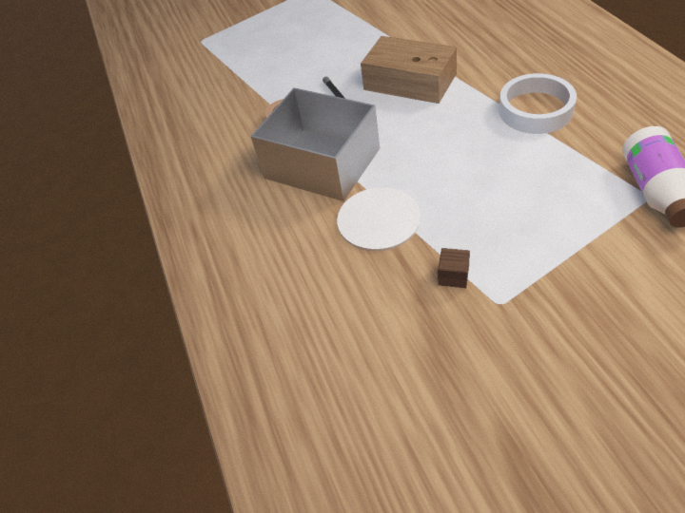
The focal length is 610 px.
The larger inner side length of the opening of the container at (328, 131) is 4 in.
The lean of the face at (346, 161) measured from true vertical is 0 degrees.
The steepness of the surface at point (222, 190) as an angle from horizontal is 0 degrees.
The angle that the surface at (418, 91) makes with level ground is 90 degrees.
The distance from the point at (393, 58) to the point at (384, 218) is 10 in.
